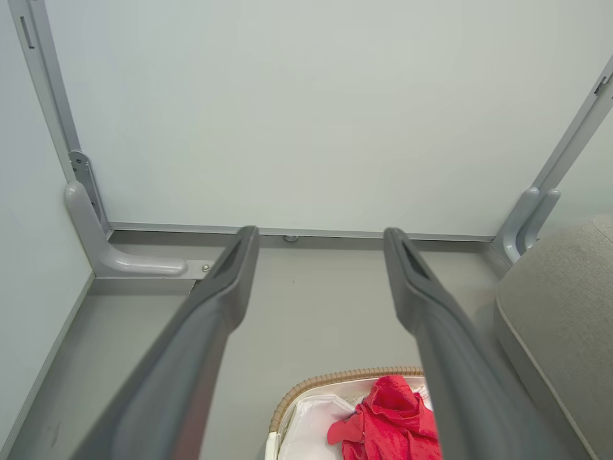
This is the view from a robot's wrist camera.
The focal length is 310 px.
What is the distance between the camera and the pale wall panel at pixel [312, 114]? The depth is 54.6 cm.
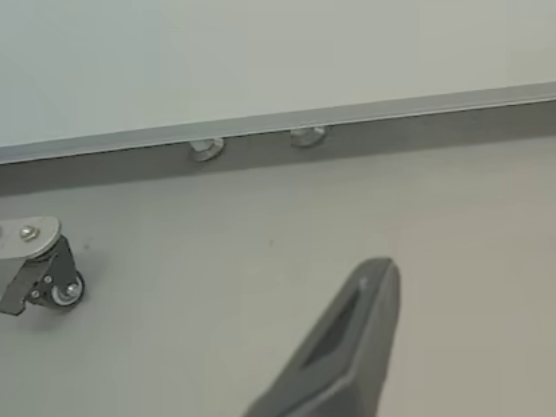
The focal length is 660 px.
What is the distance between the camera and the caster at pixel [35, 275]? The depth is 65.8 cm.
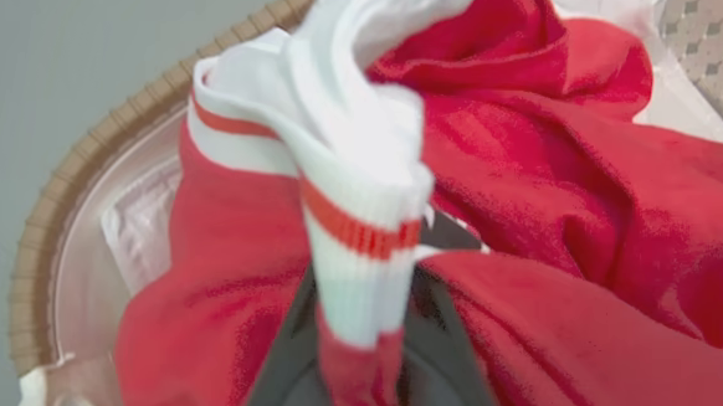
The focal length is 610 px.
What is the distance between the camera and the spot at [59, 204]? The depth is 17.7 cm.
